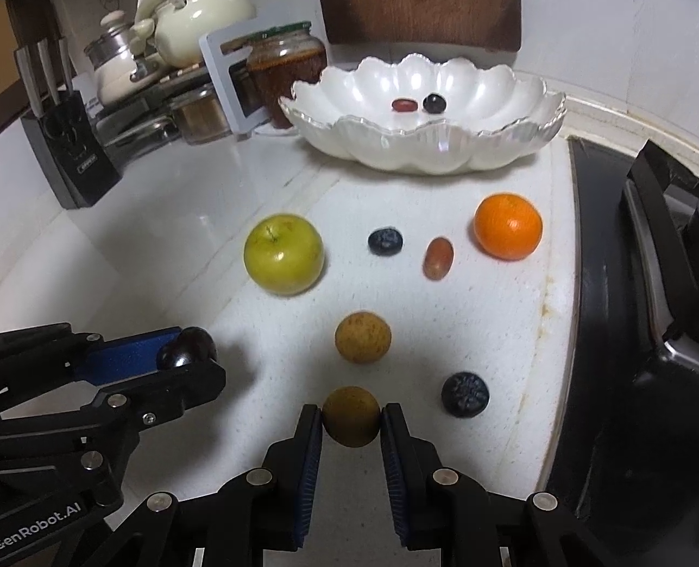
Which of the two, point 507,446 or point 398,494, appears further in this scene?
point 507,446

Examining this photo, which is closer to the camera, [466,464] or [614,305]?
[466,464]

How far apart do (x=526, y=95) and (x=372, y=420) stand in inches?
15.10

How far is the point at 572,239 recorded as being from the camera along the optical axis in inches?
8.17

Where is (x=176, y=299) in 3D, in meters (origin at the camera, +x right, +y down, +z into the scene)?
(-0.131, 0.009, 0.231)

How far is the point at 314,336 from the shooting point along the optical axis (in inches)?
7.35

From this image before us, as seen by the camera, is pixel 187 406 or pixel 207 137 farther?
pixel 207 137

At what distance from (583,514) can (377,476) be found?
0.098 meters

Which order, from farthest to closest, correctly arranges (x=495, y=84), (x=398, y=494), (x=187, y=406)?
(x=495, y=84) → (x=187, y=406) → (x=398, y=494)

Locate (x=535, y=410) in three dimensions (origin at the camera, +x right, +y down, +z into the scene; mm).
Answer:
(91, 59, 135)

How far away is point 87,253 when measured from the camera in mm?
327

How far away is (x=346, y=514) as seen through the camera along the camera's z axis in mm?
120

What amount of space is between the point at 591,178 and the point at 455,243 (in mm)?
182

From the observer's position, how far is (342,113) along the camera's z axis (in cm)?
37.0

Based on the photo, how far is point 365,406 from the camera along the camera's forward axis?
0.368 feet

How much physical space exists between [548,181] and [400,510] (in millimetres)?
297

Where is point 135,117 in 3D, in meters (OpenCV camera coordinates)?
(-0.476, -0.392, 0.575)

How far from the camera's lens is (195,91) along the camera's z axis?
1.277ft

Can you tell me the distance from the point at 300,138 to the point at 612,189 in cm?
35.6

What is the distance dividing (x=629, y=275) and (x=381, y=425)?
20.2cm

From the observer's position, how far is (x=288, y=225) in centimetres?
18.7

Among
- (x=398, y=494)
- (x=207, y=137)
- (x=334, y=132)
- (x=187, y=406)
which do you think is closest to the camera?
(x=398, y=494)

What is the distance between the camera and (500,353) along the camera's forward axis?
16.0cm
